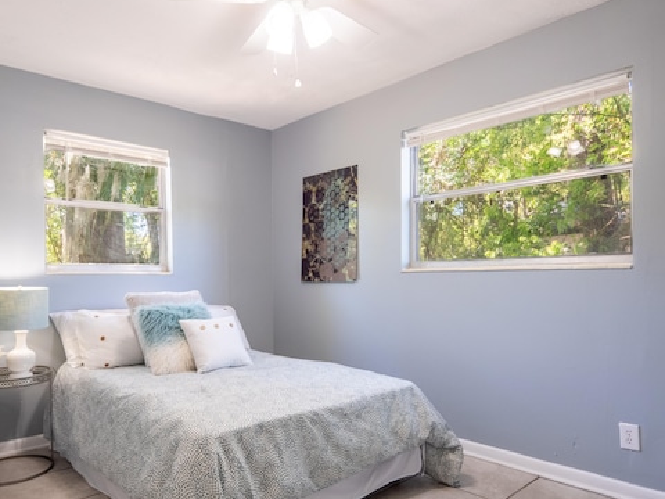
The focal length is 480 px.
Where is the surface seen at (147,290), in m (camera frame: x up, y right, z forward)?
(-0.30, -1.37, 3.45)

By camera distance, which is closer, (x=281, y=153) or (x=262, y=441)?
(x=262, y=441)

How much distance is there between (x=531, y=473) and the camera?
267 centimetres

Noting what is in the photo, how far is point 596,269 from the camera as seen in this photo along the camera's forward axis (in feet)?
8.35

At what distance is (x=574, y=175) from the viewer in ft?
8.90

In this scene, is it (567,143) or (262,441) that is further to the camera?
(567,143)

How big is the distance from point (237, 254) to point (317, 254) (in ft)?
2.31

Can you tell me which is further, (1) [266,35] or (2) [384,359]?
(2) [384,359]

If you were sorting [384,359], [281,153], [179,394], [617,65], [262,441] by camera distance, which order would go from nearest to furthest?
[262,441] → [179,394] → [617,65] → [384,359] → [281,153]

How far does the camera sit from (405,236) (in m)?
3.36

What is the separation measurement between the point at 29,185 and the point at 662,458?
148 inches

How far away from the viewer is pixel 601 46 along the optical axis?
8.50 feet

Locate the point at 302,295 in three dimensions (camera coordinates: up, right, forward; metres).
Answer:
(-0.39, -0.25, 3.98)

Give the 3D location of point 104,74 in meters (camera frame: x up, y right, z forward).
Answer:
(1.13, -1.47, 3.06)

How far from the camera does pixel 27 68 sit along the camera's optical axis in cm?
294

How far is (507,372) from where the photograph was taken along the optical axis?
2.82 metres

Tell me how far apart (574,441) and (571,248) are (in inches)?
39.6

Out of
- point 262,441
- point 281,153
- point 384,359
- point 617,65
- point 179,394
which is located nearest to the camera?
point 262,441

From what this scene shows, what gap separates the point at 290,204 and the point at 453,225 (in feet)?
4.84

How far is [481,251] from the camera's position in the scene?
3082mm

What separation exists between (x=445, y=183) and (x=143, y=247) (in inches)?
87.2

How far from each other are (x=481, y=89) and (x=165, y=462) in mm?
2620

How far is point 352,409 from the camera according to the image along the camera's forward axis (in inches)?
84.8
